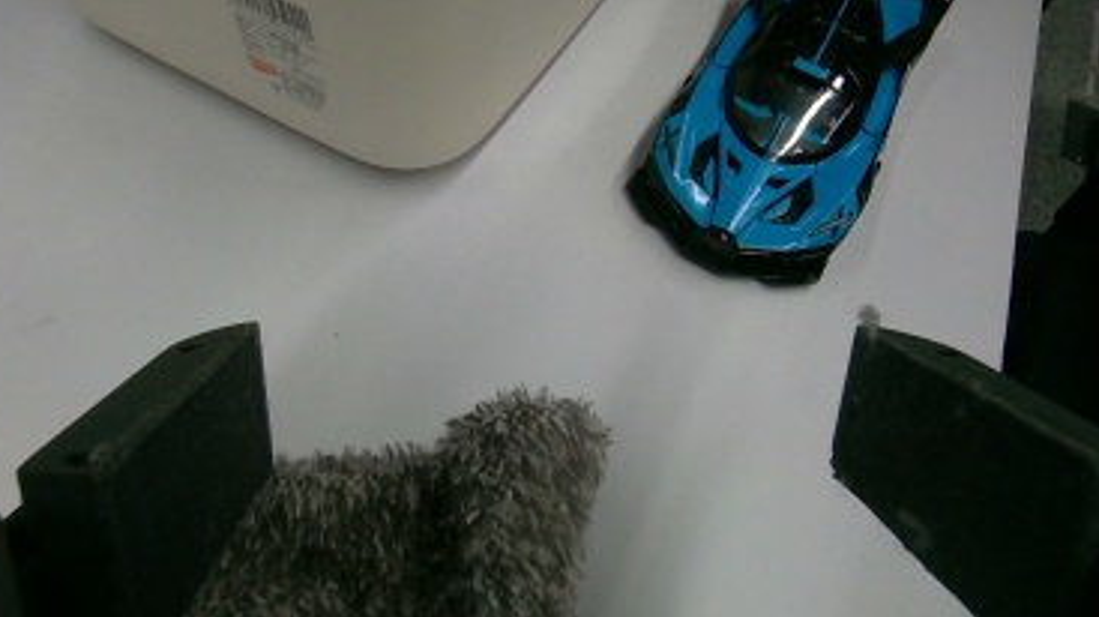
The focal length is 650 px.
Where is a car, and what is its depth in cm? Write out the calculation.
Position in the image: (753, 181)
Edge pixels: (700, 57), (883, 148)
Size in pixels = √((883 - 700)² + (148 - 57)²) = 204 px
Physical size ≈ 6.6 cm
Depth = focal length × physical size / size in pixels = 650 × 6.6 / 204 = 21.0 cm
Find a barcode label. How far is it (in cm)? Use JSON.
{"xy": [288, 16], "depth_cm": 16.6}
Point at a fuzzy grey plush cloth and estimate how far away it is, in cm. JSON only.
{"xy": [402, 555], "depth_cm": 12.3}
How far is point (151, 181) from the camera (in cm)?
20.7
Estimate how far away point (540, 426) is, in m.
0.120
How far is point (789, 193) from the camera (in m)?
0.198
